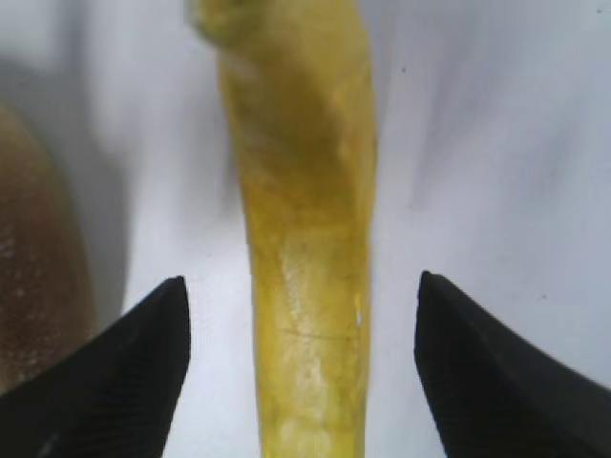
Query: Point x=210, y=33 from the banana at x=305, y=239, distance? (Unit: cm) Digits only.
Result: 6.5
Query: Give the 3D distance separating point x=494, y=246 and point x=266, y=387. (Unit: cm) Digits only.
Result: 9.3
Query: Next: point x=216, y=364 or the banana at x=305, y=239, which is closer to the camera?
Result: banana at x=305, y=239
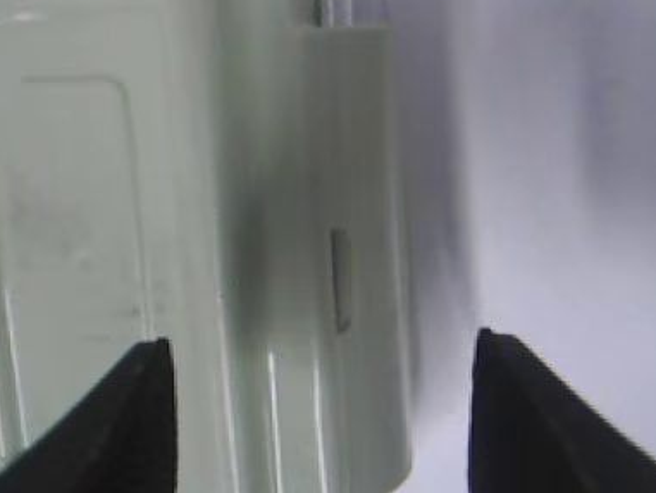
Query: Point x=376, y=430 from point x=147, y=71, distance? (Unit: cm) Digits only.
Result: 7.8
Query: Give the 3D distance separating the lunch box at x=143, y=231 and point x=340, y=483. (Unit: cm) Digits only.
Result: 5.9
